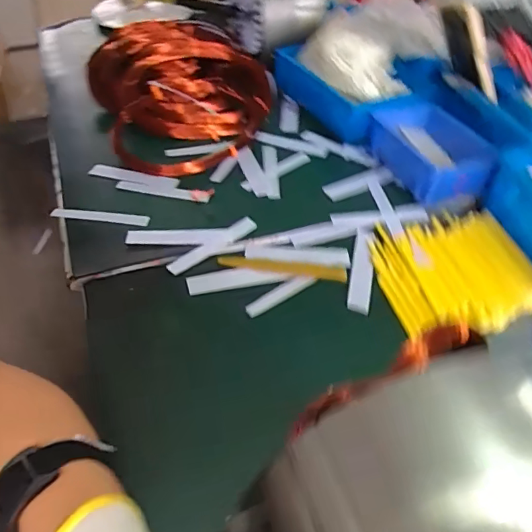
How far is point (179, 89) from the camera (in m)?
0.69
